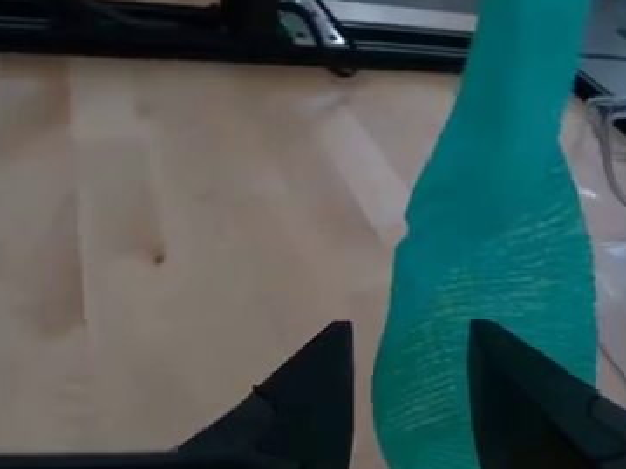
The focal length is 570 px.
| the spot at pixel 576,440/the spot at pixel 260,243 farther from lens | The spot at pixel 260,243. |
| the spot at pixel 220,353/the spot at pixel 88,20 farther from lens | The spot at pixel 88,20. |
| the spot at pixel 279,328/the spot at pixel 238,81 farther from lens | The spot at pixel 238,81. |
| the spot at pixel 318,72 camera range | 535 millimetres. |
